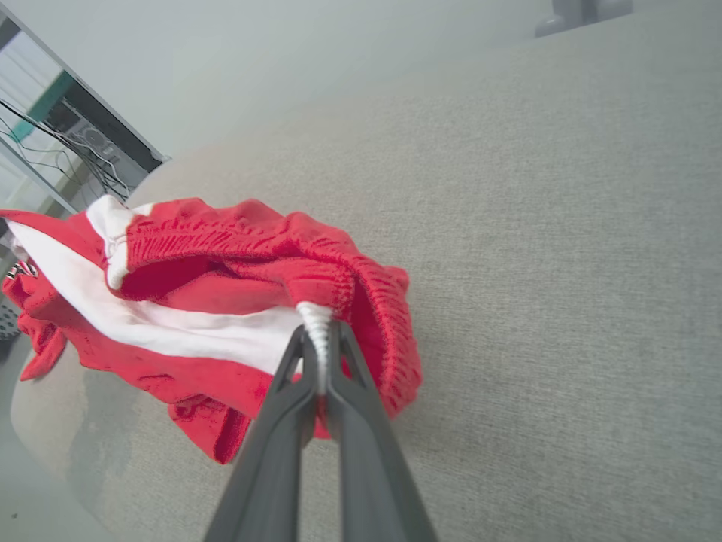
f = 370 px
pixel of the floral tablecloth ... not in frame
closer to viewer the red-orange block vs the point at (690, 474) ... red-orange block not found
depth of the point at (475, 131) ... 28.9 centimetres
